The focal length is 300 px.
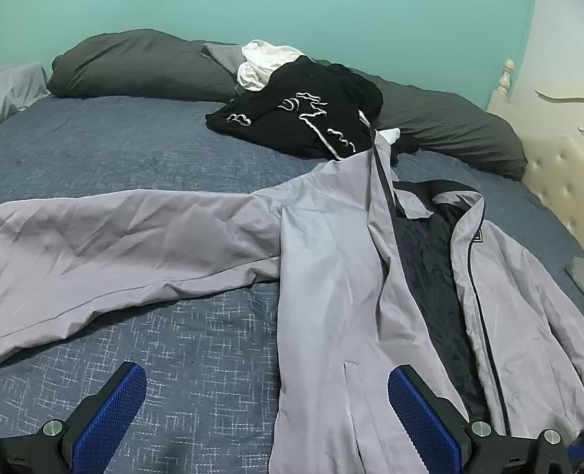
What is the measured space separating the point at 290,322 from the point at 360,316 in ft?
0.281

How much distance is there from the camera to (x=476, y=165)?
3.168 feet

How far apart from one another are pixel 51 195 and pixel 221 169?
0.890ft

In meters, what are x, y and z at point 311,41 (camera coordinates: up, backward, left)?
(0.792, -0.996, -0.095)

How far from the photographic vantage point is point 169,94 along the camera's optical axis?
74.0 cm

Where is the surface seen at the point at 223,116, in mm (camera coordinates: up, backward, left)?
(269, -600, 144)

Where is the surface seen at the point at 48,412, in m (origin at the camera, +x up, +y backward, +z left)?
(-0.118, -0.126, 0.171)

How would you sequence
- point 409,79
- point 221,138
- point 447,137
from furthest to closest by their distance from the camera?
point 409,79 > point 447,137 > point 221,138

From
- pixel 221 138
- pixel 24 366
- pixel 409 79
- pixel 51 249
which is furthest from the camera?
pixel 409 79

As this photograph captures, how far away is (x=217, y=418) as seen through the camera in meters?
0.173

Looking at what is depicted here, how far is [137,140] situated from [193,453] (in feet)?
1.766

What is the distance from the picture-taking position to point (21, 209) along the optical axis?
0.182 meters

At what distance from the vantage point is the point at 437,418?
0.225 ft

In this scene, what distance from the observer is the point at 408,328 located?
25.4cm

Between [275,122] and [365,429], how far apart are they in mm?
556

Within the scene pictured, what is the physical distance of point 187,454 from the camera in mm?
146

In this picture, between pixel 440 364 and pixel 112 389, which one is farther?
pixel 440 364

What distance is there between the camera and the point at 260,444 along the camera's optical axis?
0.541ft

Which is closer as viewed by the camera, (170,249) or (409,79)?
(170,249)

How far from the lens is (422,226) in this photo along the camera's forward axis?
1.499 feet

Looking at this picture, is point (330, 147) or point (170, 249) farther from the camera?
point (330, 147)

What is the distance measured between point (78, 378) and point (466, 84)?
1640 mm

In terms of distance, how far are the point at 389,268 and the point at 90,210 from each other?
290 mm
